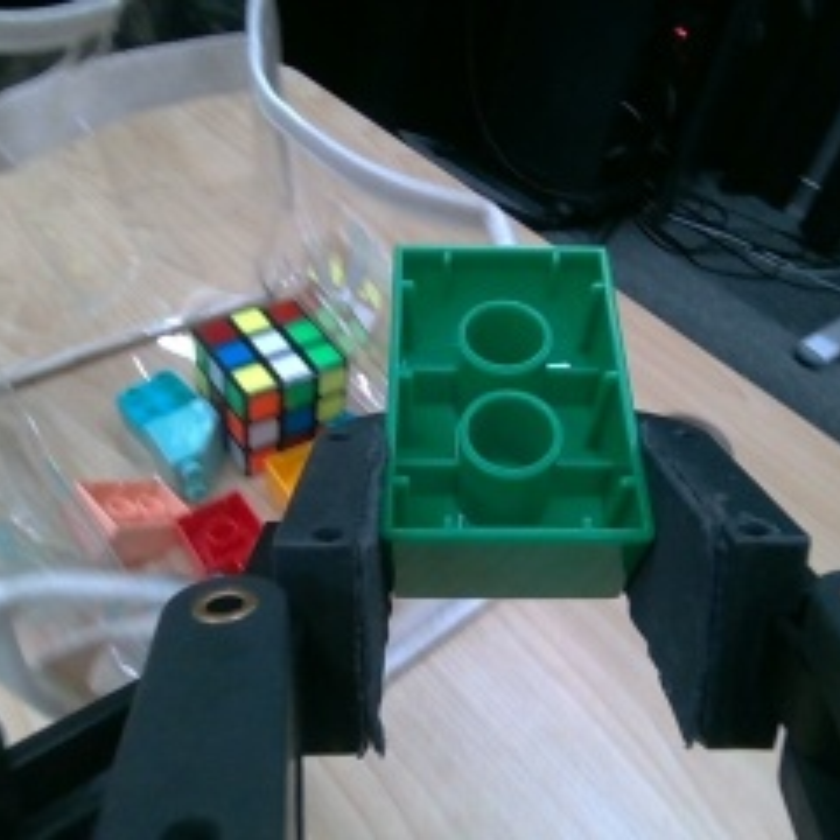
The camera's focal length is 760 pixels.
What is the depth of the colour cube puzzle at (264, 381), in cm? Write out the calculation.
Actual span ≈ 6.1 cm
Opposite edges: (215, 405), (332, 349)
Span in pixels = √((332 - 215)² + (405 - 349)²) = 130 px
Distance = focal length · actual span / span in pixels = 760 · 6.1 / 130 = 35.7 cm
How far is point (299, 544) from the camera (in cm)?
6.8
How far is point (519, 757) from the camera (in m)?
0.306
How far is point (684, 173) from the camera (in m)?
1.733
